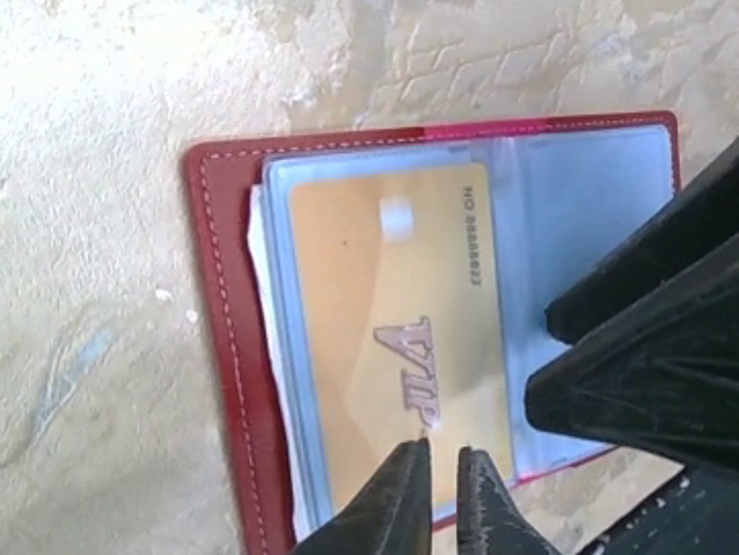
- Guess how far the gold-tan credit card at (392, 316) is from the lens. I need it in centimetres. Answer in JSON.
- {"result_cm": 20.3}
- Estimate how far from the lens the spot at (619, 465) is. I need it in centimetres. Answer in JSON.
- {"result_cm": 25.4}
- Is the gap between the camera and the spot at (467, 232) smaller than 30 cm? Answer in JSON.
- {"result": true}
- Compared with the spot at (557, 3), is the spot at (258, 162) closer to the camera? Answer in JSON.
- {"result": true}
